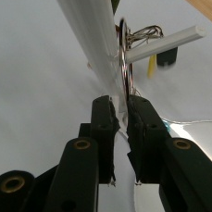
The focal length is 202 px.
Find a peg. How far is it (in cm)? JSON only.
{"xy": [165, 39], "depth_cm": 11.0}
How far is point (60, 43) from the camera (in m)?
0.31
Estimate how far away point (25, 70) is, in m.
0.31
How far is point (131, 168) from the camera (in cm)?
24.4
